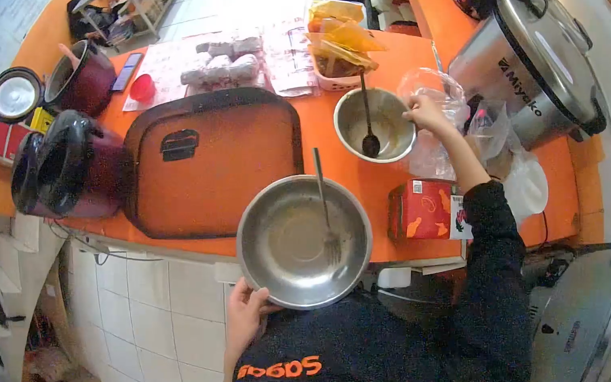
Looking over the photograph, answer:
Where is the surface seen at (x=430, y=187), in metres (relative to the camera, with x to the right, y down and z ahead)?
(0.239, -0.006, 0.432)

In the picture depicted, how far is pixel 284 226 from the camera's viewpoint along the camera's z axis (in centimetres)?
41.6

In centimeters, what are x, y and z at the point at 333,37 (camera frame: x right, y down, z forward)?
(5.6, -32.2, 44.6)

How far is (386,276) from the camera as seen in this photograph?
51.3 cm

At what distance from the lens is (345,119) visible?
0.506 metres

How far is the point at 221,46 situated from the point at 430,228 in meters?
0.633

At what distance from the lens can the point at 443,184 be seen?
17.07 inches

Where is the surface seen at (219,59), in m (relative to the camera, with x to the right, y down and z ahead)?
(-0.215, -0.318, 0.519)

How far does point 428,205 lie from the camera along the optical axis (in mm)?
425

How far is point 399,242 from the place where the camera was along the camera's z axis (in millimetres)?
500

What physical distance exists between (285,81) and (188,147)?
304 millimetres

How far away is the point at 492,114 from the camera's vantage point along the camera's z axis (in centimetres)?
40.8

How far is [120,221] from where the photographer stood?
1.611ft

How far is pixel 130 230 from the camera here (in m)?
0.502

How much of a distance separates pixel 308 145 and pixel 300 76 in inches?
7.44
